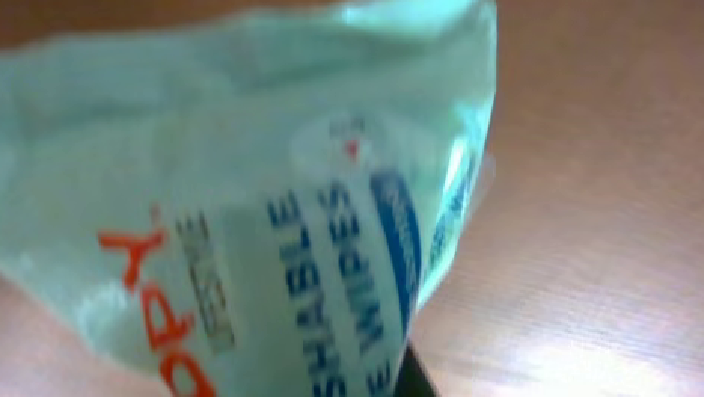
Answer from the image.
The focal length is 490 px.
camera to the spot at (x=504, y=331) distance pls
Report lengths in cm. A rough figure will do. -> 19
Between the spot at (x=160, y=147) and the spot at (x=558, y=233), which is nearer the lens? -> spot at (x=160, y=147)
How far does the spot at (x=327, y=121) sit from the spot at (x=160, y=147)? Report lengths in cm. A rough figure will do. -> 5
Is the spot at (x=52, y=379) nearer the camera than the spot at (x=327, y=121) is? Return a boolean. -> False
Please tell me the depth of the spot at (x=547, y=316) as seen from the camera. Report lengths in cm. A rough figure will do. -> 19
